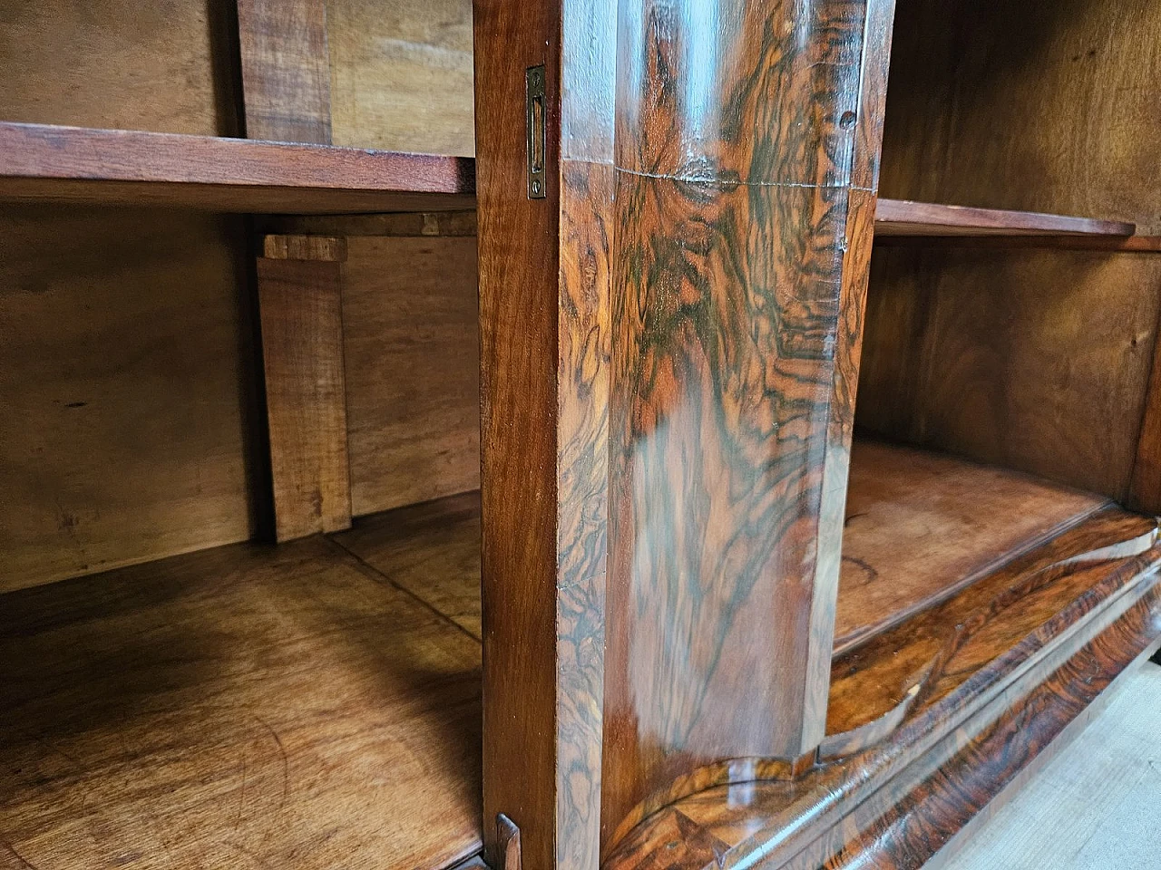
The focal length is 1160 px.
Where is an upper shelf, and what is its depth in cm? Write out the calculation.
Position in the image: (986, 223)
Opposite edges: (874, 216), (1135, 230)
Size in the image = √((1135 − 874)² + (230 − 216)²) = 261 px
Physical size ≈ 25.1 cm
Distance = focal length × physical size / size in the image = 1160 × 25.1 / 261 = 111.6 cm
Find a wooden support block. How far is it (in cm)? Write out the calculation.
Position in the image: (305, 383)
Opposite edges: (299, 236), (311, 534)
Size in the image = √((311 − 299)² + (534 − 236)²) = 298 px
Physical size ≈ 34.4 cm
Distance = focal length × physical size / size in the image = 1160 × 34.4 / 298 = 133.9 cm
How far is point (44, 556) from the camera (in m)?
1.242
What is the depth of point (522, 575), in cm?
83.0
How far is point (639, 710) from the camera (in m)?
0.894
